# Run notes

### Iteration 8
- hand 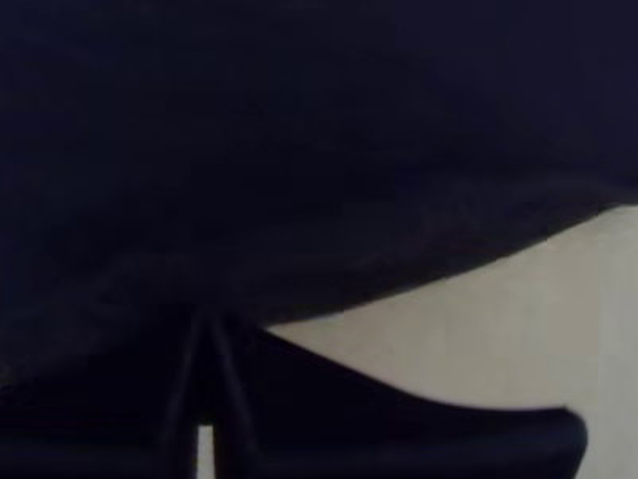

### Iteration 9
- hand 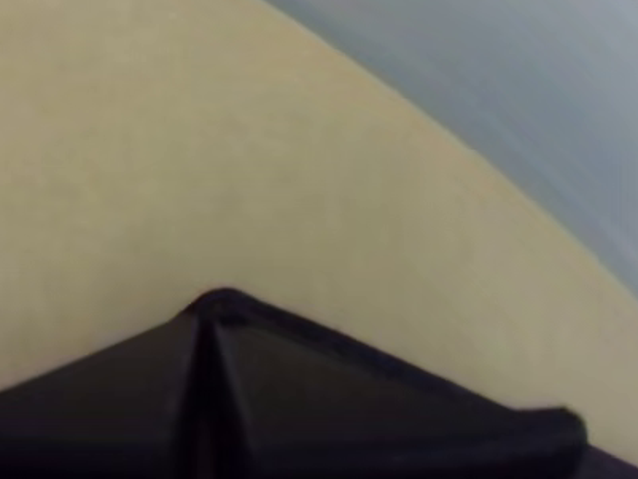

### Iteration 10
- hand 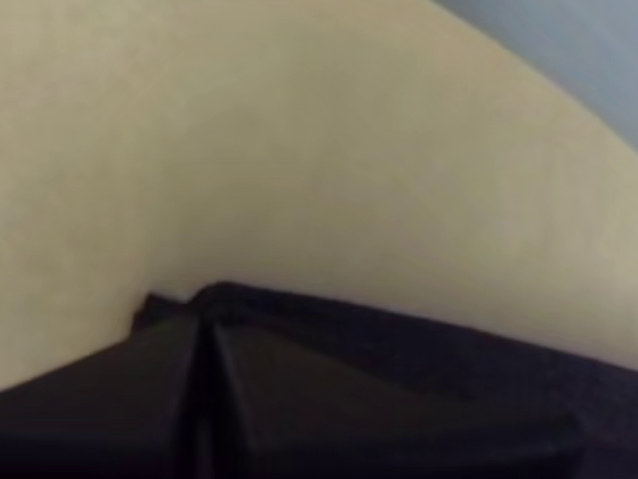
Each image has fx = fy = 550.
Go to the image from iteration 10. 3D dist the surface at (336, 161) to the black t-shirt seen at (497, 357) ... 101 mm
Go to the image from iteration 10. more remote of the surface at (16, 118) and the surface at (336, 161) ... the surface at (336, 161)
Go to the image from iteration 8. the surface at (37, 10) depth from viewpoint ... 167 mm
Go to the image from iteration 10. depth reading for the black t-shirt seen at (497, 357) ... 207 mm
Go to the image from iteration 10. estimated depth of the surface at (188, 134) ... 161 mm
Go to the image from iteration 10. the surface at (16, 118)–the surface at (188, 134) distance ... 53 mm
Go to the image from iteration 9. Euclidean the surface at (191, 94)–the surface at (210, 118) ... 13 mm
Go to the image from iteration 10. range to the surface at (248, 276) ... 168 mm
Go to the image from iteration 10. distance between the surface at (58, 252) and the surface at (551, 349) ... 198 mm
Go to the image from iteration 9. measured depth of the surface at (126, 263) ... 180 mm
